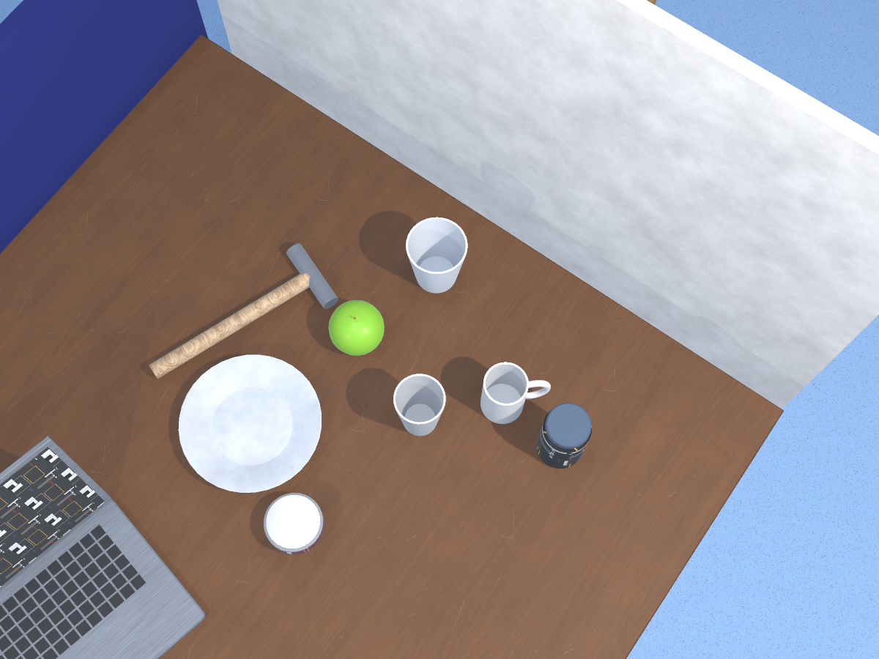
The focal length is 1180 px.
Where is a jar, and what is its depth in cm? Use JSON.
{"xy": [564, 436], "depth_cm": 163.6}
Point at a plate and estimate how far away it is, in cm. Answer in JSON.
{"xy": [250, 423], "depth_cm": 176.5}
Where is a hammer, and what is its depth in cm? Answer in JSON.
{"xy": [253, 311], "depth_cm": 180.4}
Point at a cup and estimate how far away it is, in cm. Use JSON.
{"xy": [419, 403], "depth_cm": 177.6}
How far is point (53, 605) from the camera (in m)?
1.664
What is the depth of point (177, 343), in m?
1.811
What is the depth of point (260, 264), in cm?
185.7
